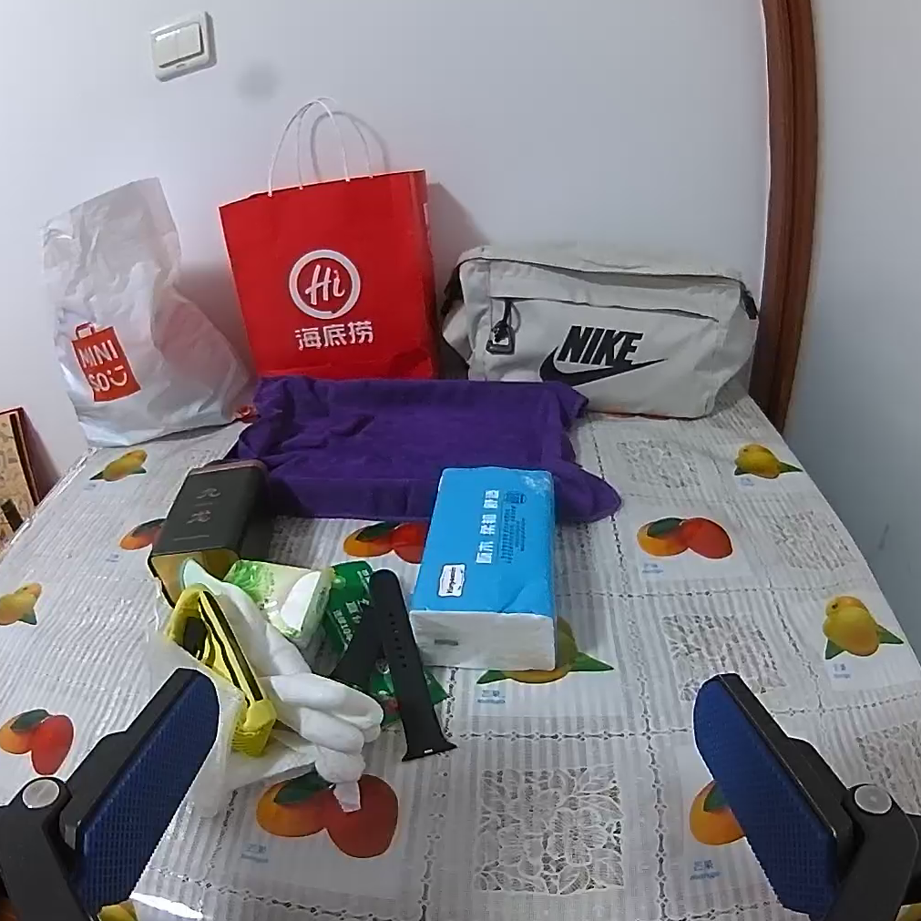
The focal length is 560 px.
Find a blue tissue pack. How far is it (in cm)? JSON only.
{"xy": [483, 608], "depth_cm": 33.2}
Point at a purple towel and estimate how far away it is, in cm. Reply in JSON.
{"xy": [342, 447], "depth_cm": 58.8}
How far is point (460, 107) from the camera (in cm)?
57.4
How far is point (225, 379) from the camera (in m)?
0.657
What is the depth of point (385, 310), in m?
0.622
